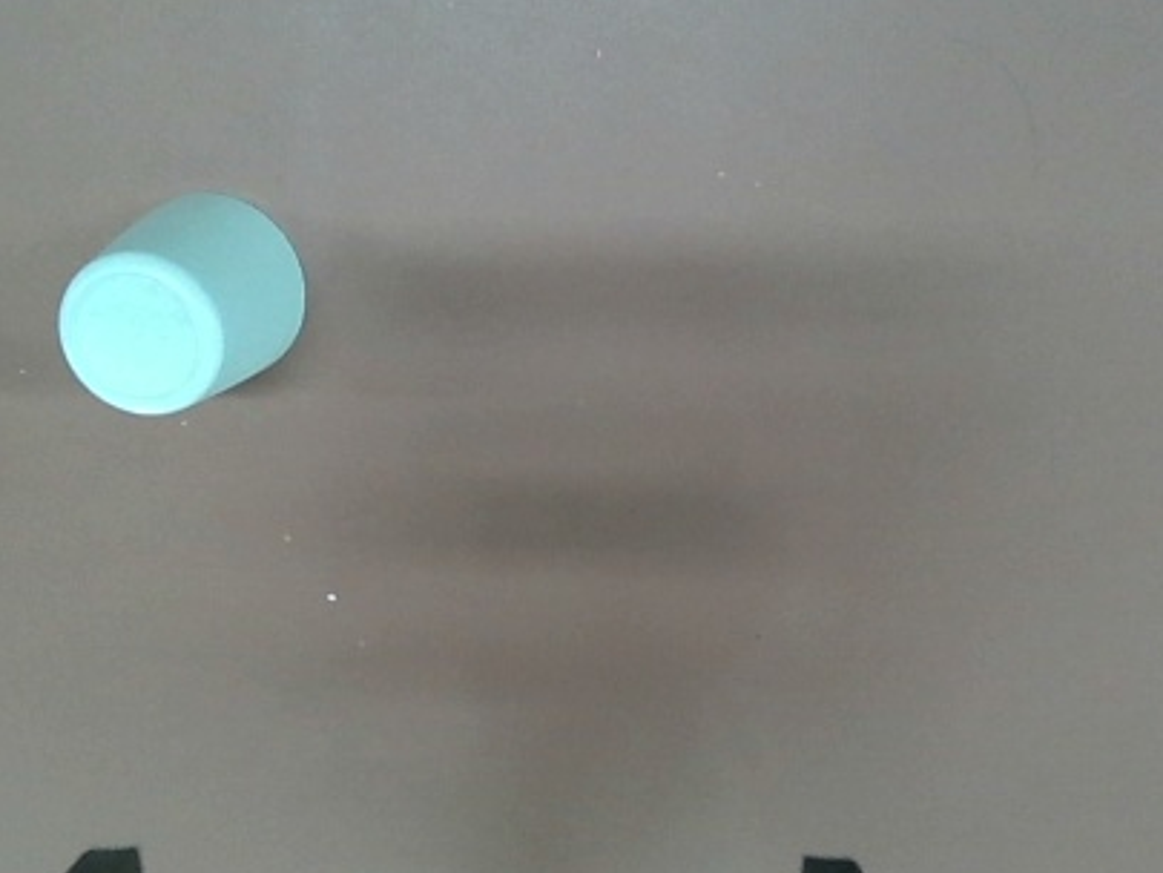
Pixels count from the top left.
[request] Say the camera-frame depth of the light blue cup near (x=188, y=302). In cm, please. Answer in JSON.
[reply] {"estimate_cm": 36.7}
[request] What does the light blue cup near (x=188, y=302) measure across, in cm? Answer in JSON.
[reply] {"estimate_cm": 6.8}
